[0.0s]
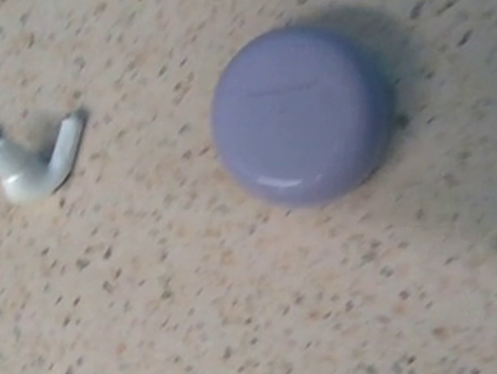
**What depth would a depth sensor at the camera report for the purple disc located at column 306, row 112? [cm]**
17.7

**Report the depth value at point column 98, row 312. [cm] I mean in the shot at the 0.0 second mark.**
22.0

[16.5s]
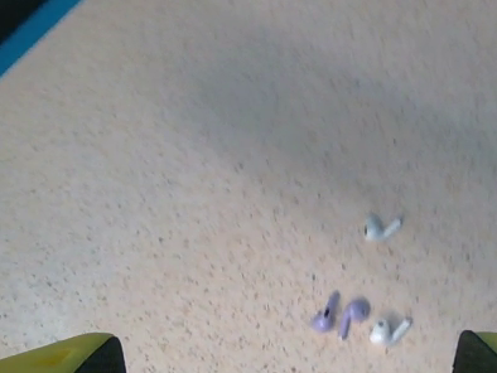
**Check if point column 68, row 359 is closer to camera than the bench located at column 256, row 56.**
Yes

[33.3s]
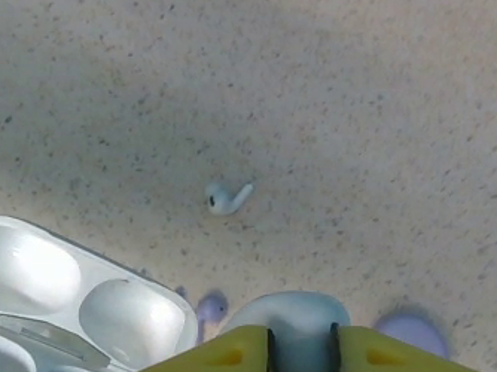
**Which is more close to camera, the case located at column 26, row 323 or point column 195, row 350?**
point column 195, row 350

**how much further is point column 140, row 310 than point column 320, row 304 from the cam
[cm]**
4.6

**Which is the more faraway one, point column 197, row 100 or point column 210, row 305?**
point column 197, row 100

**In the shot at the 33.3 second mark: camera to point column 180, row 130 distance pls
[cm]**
39.7

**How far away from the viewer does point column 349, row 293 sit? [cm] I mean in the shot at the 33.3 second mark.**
36.5

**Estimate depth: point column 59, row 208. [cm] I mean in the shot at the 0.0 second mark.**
23.0

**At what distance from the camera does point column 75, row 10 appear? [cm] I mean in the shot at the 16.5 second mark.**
70.2

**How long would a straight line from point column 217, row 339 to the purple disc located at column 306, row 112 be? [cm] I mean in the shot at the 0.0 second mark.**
7.3

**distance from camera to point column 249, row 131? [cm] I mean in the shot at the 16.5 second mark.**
50.3

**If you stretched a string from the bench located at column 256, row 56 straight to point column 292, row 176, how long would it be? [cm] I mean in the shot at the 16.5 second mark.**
16.3

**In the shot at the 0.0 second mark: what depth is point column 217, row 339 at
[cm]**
20.3

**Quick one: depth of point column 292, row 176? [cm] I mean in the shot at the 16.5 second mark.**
46.3

